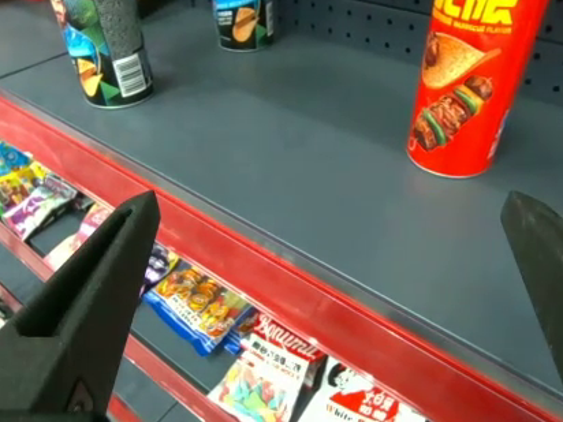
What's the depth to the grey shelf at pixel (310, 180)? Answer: 336 mm
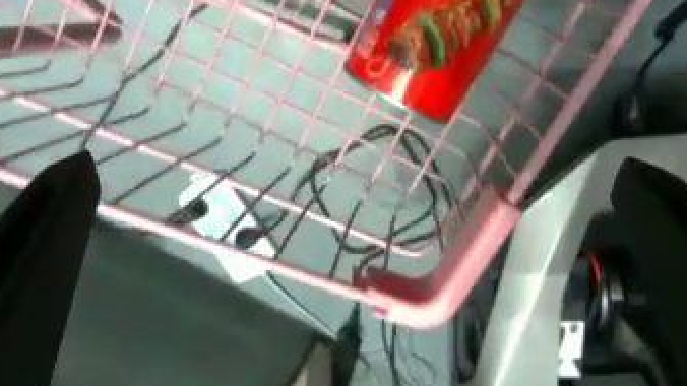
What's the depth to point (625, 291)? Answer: 911 mm
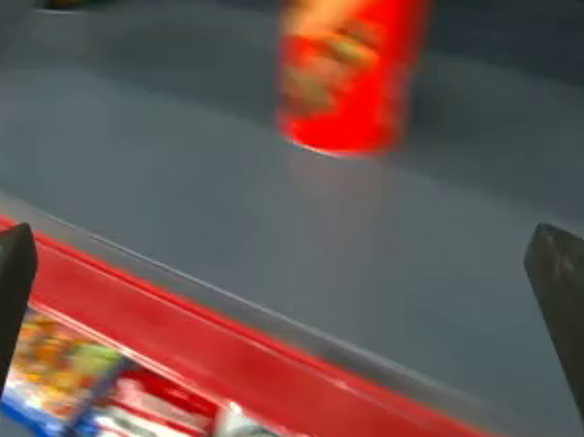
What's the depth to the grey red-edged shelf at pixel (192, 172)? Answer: 362 mm
